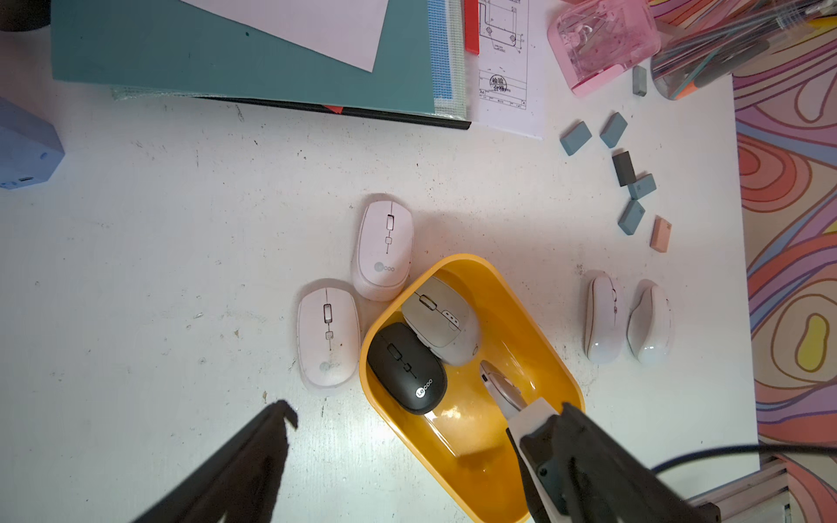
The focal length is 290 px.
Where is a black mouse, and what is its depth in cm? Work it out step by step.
Position in the image: (408, 369)
Edge pixels: (385, 388), (428, 349)
Apparent span = √((428 - 385)² + (388 - 349)²) = 58 px
True span ≈ 5.7 cm
Distance from the camera = focal length · true span / apparent span = 290 · 5.7 / 58 = 28.5 cm
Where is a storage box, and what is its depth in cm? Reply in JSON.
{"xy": [457, 440], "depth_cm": 34.0}
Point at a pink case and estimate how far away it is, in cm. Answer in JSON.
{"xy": [603, 35], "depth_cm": 41.8}
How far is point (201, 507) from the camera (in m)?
0.060
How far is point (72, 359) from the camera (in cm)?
24.1
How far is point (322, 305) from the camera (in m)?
0.285
